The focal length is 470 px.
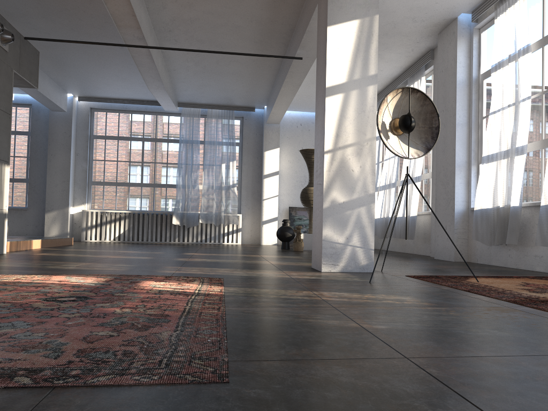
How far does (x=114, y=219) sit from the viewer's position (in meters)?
13.0

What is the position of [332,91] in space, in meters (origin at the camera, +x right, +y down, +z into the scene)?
(0.42, -1.37, 5.20)

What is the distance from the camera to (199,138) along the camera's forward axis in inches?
533

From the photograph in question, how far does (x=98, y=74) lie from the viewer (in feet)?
36.2

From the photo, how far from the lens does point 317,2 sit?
633 centimetres

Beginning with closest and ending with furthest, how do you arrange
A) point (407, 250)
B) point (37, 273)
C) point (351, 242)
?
1. point (37, 273)
2. point (351, 242)
3. point (407, 250)

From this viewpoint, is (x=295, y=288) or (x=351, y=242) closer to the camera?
(x=295, y=288)

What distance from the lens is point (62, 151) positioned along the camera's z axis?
12.8 metres

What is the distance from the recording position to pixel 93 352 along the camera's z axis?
163 centimetres

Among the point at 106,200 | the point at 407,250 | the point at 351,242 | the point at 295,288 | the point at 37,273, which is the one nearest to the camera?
the point at 295,288

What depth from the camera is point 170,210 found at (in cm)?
1355

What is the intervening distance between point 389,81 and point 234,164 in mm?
4982

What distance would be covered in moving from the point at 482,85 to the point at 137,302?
264 inches

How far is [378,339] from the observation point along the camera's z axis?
6.47ft

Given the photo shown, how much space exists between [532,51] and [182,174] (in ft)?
31.7

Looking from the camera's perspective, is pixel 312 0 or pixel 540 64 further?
pixel 312 0

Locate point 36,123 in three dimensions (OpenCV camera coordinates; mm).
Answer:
(-7125, -2539, 13080)

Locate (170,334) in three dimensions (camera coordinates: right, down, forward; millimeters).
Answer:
(-503, 486, 1938)

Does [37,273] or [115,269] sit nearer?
[37,273]

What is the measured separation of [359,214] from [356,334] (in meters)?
3.25

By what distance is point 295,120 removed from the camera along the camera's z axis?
1421 centimetres

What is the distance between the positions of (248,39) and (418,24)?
3.08 metres

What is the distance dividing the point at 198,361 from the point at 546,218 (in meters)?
5.10
